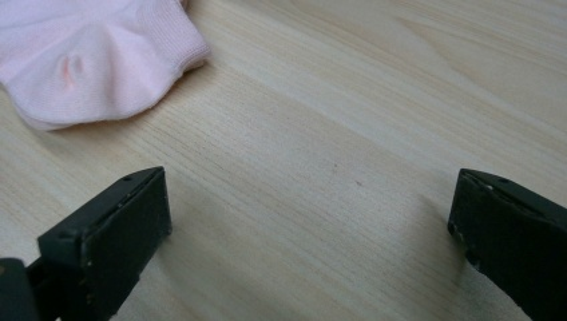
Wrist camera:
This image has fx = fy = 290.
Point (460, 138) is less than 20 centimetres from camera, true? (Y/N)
Y
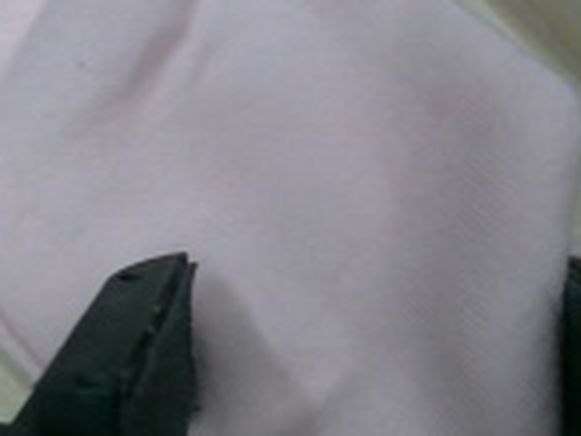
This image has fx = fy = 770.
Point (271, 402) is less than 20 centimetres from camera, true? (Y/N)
Y
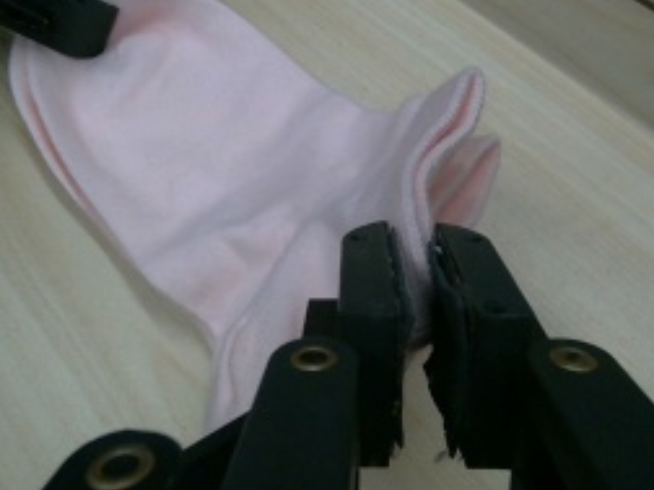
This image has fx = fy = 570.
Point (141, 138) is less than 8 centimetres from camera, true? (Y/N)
N
